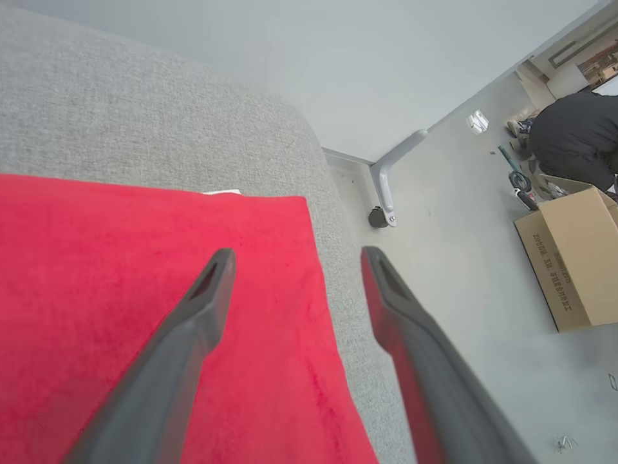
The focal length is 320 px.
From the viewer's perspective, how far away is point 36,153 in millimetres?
167

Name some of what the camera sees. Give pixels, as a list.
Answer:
- floor [452,276]
- cardboard box [593,258]
- person [600,135]

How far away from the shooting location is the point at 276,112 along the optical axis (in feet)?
1.065

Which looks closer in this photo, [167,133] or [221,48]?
[167,133]

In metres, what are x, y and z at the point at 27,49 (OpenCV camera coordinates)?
(-0.191, -0.124, 0.193)

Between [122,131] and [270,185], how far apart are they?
0.117 metres

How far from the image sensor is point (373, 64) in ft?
2.190

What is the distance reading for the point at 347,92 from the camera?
0.721m

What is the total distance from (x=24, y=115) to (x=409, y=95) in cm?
78.0

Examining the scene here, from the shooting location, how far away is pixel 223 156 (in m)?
0.252

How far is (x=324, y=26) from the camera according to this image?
0.558 metres

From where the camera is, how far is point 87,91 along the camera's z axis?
0.205 m

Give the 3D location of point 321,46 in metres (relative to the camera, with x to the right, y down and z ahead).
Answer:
(0.023, -0.348, 0.593)

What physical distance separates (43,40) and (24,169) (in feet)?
0.377

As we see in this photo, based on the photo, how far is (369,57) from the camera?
2.128 ft

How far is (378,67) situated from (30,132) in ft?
2.163

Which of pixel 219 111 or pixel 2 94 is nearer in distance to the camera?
pixel 2 94

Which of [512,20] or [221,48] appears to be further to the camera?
[512,20]
